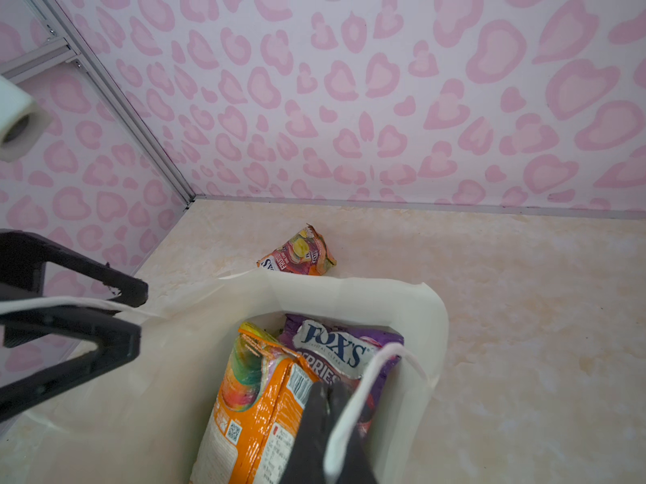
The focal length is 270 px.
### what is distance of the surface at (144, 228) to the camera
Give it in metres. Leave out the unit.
0.773

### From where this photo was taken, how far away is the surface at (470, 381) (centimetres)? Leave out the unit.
35.4

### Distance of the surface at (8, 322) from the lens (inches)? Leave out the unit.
3.9

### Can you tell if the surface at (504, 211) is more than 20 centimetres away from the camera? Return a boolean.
true

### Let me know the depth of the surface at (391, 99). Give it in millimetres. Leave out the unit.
467

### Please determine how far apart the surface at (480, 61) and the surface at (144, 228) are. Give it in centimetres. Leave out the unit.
85.4

